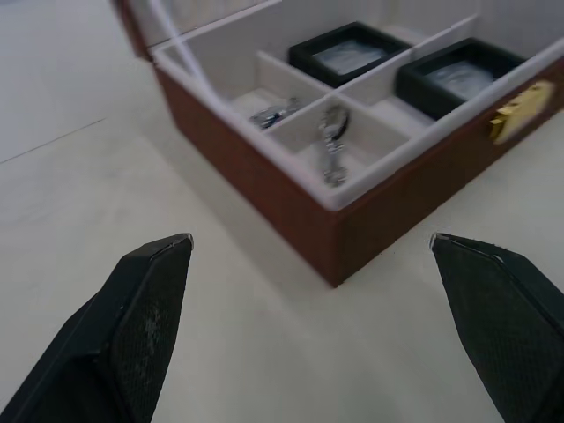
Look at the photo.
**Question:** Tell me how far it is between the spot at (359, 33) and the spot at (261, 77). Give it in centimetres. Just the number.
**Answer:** 9.2

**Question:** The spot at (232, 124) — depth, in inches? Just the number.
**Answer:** 6.3

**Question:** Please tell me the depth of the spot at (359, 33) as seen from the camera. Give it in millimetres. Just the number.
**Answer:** 280

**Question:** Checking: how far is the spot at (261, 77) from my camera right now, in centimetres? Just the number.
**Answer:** 25.9

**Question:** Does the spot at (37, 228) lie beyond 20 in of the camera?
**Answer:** no

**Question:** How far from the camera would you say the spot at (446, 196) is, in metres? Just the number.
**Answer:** 0.178

